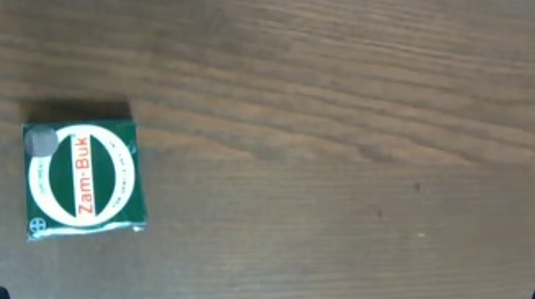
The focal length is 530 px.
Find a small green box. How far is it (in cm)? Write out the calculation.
Location: (84, 180)
Edge pixels: (27, 182), (139, 175)
Size in the image = √((139 - 27)² + (182 - 175)²) = 112 px
True size ≈ 5.9 cm
Depth = focal length × true size / size in the image = 530 × 5.9 / 112 = 27.9 cm
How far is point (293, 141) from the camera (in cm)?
36.8
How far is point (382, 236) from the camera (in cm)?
37.9
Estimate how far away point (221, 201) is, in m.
0.343
